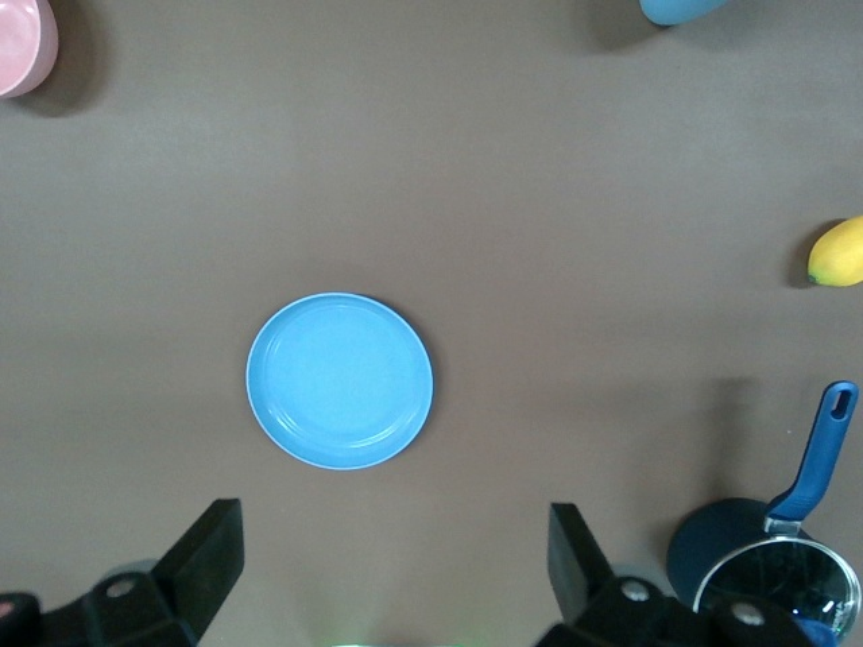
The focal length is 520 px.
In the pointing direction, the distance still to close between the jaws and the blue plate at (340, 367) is 0.40 metres.
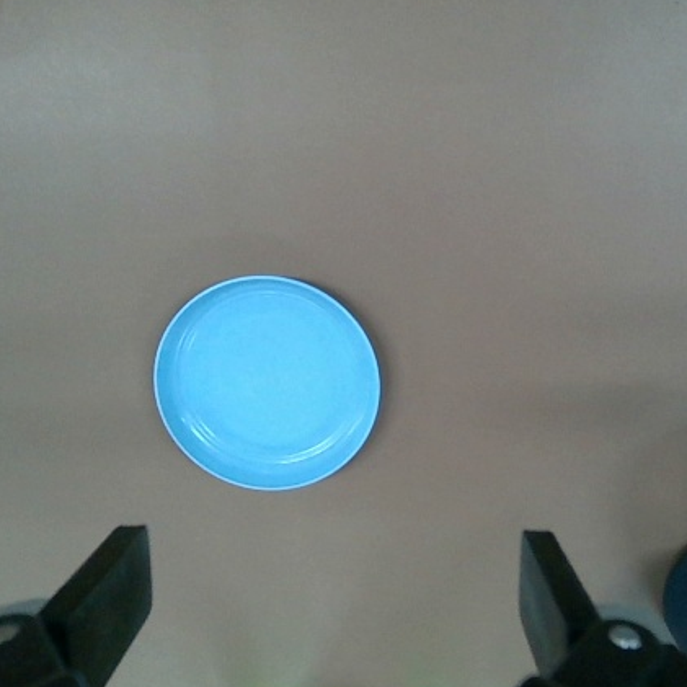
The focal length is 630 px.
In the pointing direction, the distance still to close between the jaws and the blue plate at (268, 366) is 0.40 metres.
